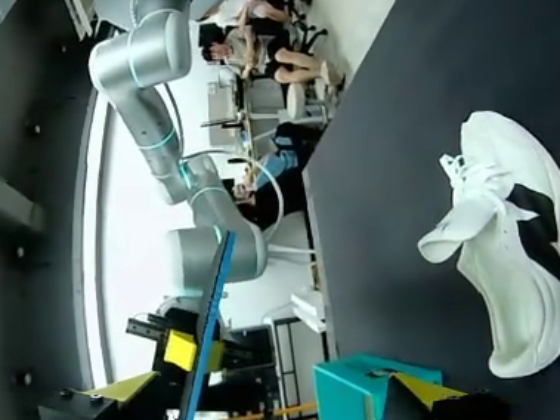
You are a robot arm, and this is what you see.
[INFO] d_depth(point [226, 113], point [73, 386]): 1.47 m
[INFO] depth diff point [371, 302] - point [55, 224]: -2.03 m
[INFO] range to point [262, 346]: 2.62 m
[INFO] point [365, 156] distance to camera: 0.70 m
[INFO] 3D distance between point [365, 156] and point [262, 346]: 2.37 m
